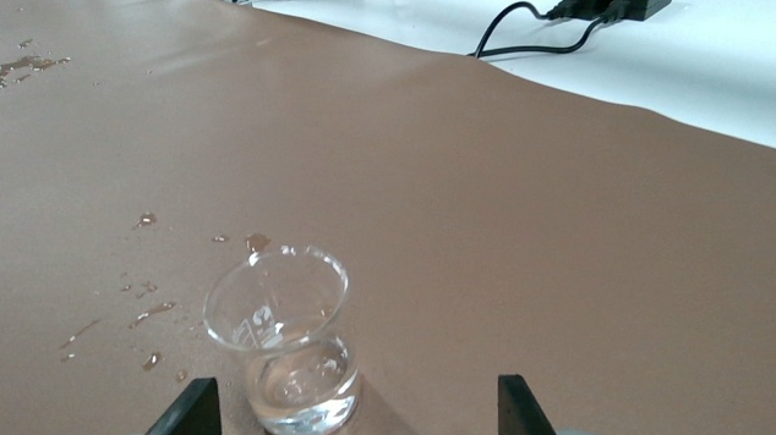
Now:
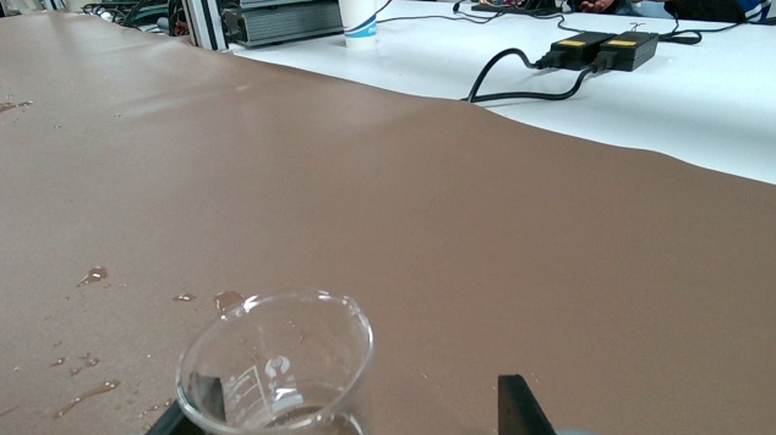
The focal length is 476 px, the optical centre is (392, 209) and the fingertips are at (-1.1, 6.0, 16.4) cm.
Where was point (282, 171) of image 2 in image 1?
[300, 127]
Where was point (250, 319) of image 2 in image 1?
[260, 269]
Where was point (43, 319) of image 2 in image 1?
[109, 255]
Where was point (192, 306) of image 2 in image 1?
[227, 245]
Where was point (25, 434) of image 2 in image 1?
[109, 339]
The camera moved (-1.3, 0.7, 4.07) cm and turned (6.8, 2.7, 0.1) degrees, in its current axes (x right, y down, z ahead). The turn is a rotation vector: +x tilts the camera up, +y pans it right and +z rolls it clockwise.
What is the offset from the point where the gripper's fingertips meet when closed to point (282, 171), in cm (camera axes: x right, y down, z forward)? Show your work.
In image 1: (300, 127)
Lens distortion: small, but the shift is too small to rely on once the turn is undone
Depth by eye ≈ 36.4 cm
Right of the camera = (x - centre x) × depth / focal length = (282 - 392) × 36.4 / 476 = -8.4 cm
Down from the camera = (y - centre y) × depth / focal length = (171 - 209) × 36.4 / 476 = -2.9 cm
From the fingertips = (right, down, depth) - fingertips = (-8.4, -2.9, 36.4) - (-1.1, 6.0, 16.4) = (-7.3, -8.9, 20.0) cm
Between the fingers? no
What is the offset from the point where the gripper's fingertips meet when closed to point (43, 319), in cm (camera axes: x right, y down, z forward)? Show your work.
In image 1: (109, 255)
Lens distortion: small
Corrected for the turn = (109, 255) rotated by (-6.8, -2.7, -0.1) degrees = (72, 316)
Shift in x = 72 - 43 = 29 px
Pixels from centre = 72 - 392 = -320 px
Depth = (focal length × move right - pixels from centre × move ahead) / shift = (476 × (-1.3) - (-320) × 4.07) / 29 = (-618.8 - (-1302.4)) / 29 = 683.6 / 29 = 23.6 cm
Right of the camera ≈ -17.6 cm
Down from the camera ≈ 5.5 cm
From the fingertips = (right, down, depth) - fingertips = (-17.6, 5.5, 23.6) - (-1.1, 6.0, 16.4) = (-16.5, -0.5, 7.2) cm
Between the fingers? no
